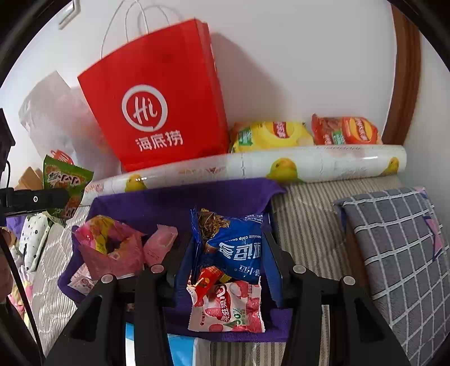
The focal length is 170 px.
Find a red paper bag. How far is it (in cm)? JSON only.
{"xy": [153, 94], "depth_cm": 21.2}
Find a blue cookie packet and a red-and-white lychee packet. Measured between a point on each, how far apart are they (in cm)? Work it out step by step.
Blue cookie packet: pixel (227, 243), depth ≈ 10.7 cm
Red-and-white lychee packet: pixel (230, 307), depth ≈ 14.0 cm
Gap in the image plane ≈ 7.7 cm
Depth gap = 14.0 − 10.7 = 3.3 cm
Straight-line distance = √(gap in the image plane² + depth gap²) = √(7.7² + 3.3²) = 8.4 cm
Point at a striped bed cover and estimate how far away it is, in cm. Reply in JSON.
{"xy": [308, 230], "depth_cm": 22.2}
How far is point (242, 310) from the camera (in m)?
0.135
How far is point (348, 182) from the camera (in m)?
0.264
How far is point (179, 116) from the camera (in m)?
0.242
